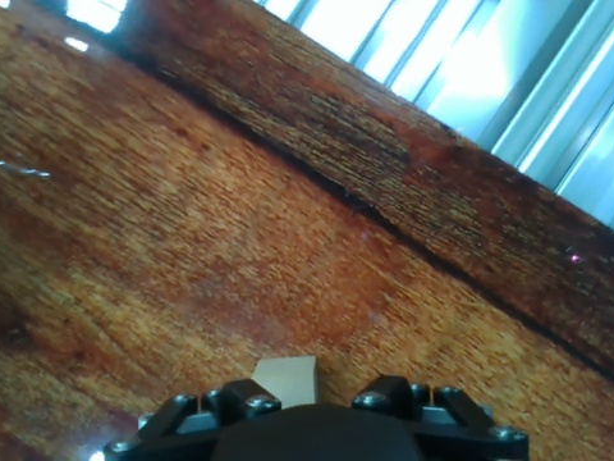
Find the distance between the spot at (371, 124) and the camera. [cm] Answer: Close to 30.3 cm.
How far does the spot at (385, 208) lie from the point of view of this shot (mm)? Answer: Depth: 303 mm.
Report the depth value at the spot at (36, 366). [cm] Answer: Depth: 31.8 cm.
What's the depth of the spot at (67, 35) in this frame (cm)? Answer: 31.3 cm, roughly.
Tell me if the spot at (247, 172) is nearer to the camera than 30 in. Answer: yes
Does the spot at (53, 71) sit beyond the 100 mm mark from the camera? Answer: yes
